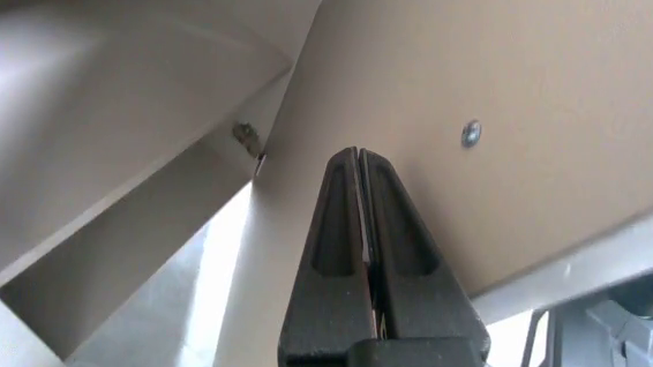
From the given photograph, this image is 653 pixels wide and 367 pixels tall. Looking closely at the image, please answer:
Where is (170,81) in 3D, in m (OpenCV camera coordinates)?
(-0.165, -0.108, 0.397)

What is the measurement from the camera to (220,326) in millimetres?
662

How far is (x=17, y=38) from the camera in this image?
1.188 ft

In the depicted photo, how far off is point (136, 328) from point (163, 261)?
0.139 meters

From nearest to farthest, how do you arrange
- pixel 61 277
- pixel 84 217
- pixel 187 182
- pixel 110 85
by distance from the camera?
pixel 84 217, pixel 110 85, pixel 61 277, pixel 187 182

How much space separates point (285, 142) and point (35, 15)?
0.288m

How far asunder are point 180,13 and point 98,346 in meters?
0.505

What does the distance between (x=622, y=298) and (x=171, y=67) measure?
51.7 cm

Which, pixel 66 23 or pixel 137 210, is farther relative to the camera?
pixel 137 210

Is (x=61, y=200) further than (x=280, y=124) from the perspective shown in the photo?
No

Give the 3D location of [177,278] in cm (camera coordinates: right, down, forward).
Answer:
(-26.4, 16.8, 66.6)

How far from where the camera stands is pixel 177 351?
0.622 meters

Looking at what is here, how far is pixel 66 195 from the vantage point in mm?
298

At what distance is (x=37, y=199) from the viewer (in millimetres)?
289

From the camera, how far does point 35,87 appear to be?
34.1 centimetres

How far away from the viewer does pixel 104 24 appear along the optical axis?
40.7 centimetres

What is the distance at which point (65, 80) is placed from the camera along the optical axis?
355mm

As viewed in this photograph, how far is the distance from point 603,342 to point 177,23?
558mm

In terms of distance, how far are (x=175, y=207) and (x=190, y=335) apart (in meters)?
0.220

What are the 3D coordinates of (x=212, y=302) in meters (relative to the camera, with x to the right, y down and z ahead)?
(-0.202, 0.212, 0.672)

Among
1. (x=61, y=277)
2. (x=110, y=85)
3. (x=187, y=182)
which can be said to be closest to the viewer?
(x=110, y=85)

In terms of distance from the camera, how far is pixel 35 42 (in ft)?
1.204
